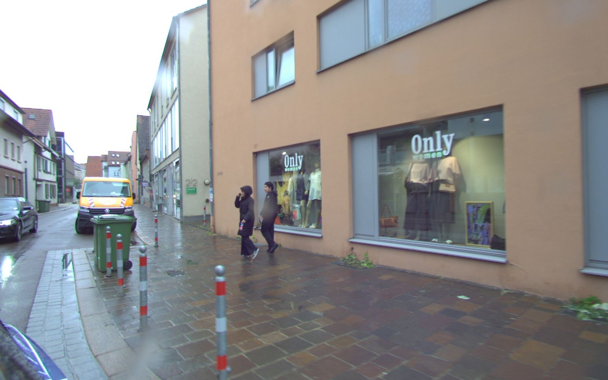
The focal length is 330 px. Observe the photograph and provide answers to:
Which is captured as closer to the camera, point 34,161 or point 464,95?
point 464,95

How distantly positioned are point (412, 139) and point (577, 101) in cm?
288

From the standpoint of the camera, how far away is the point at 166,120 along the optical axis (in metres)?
20.8

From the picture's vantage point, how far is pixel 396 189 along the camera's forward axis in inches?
281

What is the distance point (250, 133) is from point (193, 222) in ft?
24.4

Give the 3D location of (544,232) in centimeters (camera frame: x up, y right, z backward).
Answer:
(-54, 319, -447)

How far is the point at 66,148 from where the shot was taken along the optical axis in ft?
227

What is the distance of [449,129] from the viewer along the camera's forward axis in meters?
5.54

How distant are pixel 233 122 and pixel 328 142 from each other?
4552 millimetres

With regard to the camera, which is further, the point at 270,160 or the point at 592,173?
the point at 270,160

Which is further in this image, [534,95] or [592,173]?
[534,95]

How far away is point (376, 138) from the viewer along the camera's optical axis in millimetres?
6636

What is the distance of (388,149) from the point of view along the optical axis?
7073 mm

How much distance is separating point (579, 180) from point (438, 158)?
233 centimetres

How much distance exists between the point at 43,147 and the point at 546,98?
41.5m

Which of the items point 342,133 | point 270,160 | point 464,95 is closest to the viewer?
point 464,95

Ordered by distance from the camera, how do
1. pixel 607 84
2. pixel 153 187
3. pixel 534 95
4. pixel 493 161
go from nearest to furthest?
pixel 607 84, pixel 534 95, pixel 493 161, pixel 153 187

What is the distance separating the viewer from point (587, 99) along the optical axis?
13.7ft

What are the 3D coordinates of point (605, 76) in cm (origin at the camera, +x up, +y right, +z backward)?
(132, 358, -401)

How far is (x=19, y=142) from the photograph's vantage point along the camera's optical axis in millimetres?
28496

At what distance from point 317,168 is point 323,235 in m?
1.95

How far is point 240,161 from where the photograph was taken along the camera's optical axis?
10.5 m

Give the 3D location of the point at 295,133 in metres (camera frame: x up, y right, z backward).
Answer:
(1.40, -0.21, -8.33)
